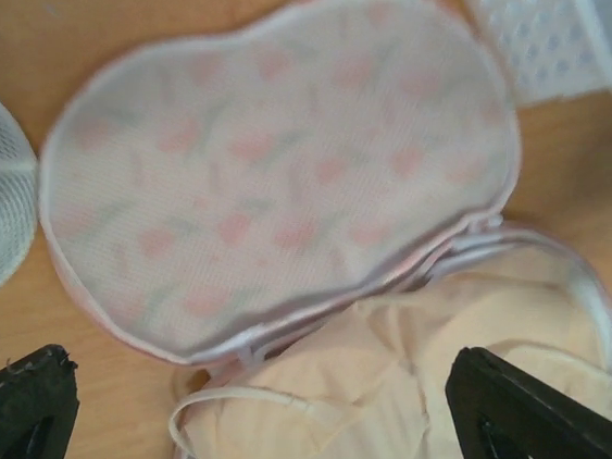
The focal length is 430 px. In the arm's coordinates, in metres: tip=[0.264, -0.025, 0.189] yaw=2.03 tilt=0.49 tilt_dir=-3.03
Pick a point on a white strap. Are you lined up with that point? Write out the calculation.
White strap: at (325, 412)
Going straight down, the gripper lands at: (215, 272)
Error right in the image ~ 0.063 m
Error up in the image ~ -0.079 m
Image right, in the arm's axes = (cos(yaw), sin(yaw)) = (cos(2.03), sin(2.03)) = (-0.443, 0.896)
Image up, in the arm's axes = (-sin(yaw), cos(yaw)) = (-0.896, -0.443)
Move = error right * image right + error up * image up = 0.063 * (-0.443, 0.896) + (-0.079) * (-0.896, -0.443) = (0.043, 0.091) m
Target = tip + move = (0.264, -0.025) + (0.043, 0.091) = (0.307, 0.066) m
Length of the move = sqrt(0.043**2 + 0.091**2) = 0.101 m
Lined up (within 0.02 m)? 0.101 >= 0.02, so no
